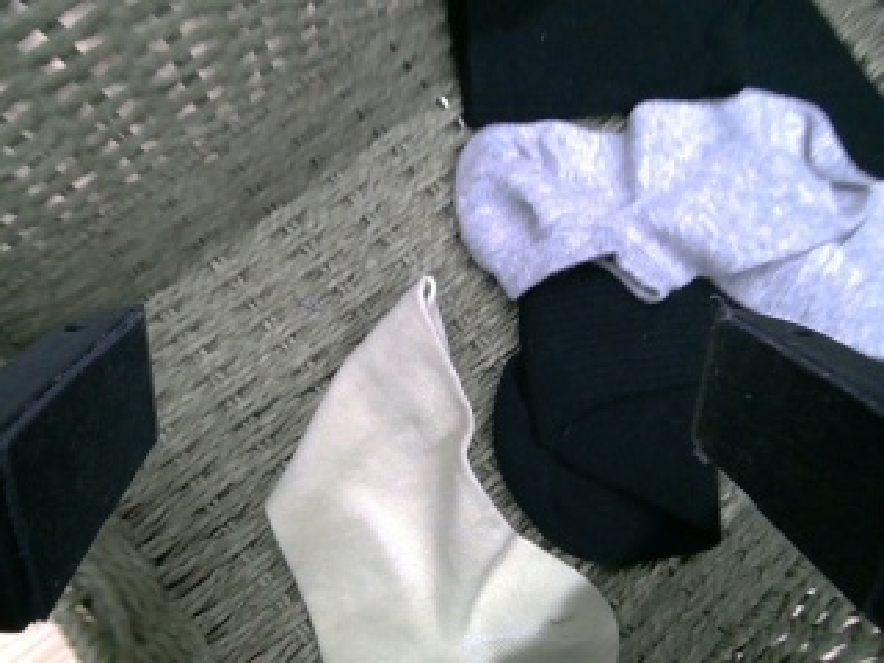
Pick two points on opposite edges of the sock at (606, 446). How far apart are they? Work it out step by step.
Physical size ≈ 9.7 cm
Edges: (602, 271), (609, 561)
Size in pixels = √((609 − 602)² + (561 − 271)²) = 290 px
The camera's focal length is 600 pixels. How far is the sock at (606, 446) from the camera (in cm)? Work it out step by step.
Depth = focal length × physical size ÷ size in pixels = 600 × 9.7 ÷ 290 = 20.1 cm
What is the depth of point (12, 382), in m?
0.073
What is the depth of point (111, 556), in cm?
17.0
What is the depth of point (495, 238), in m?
0.211
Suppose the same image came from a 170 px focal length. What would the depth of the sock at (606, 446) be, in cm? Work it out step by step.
Depth = focal length × physical size ÷ size in pixels = 170 × 9.7 ÷ 290 = 5.7 cm
